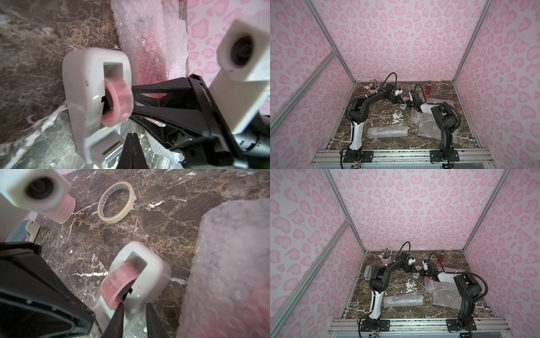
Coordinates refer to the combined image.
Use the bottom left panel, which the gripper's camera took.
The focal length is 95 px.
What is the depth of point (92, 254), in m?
0.20
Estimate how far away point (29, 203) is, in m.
0.06
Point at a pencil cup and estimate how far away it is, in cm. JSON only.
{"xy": [65, 209], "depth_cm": 27.5}
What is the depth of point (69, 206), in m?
0.28
